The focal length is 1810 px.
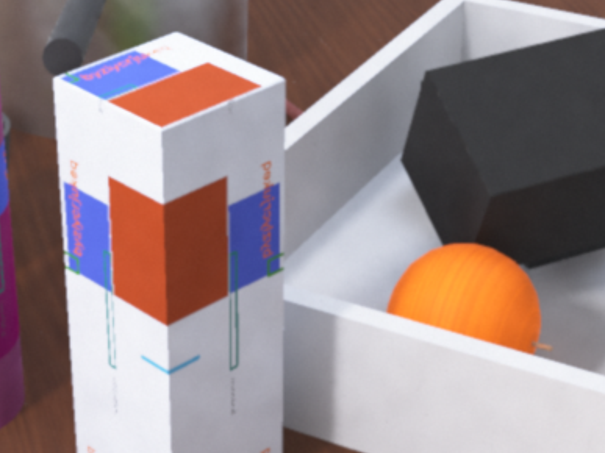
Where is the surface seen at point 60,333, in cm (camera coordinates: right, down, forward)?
(-13.2, 5.8, 98.0)

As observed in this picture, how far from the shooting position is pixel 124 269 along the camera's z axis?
78.0 centimetres

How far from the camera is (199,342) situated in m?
0.79

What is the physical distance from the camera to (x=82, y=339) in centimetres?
82.6

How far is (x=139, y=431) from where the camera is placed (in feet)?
2.68

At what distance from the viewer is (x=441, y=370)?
0.84m

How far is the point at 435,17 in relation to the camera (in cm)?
117.3

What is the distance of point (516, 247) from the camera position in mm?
945

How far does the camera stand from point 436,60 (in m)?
1.18

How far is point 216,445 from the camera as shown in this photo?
2.713 ft
